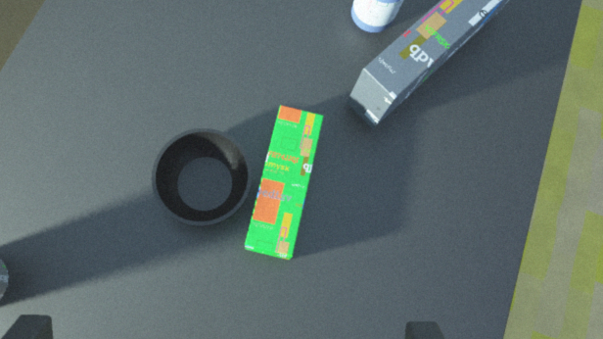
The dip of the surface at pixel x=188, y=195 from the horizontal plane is 0°.
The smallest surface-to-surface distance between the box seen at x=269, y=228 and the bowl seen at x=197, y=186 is 0.8 cm.
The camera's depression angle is 76°.
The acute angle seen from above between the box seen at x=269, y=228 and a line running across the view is 77°.
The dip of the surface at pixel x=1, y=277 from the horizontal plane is 90°.
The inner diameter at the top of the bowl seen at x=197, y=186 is 8.6 cm.
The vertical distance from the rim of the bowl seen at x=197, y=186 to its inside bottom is 3.6 cm.
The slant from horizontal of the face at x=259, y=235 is 0°.
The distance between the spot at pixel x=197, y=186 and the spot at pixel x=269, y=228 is 9.5 cm.
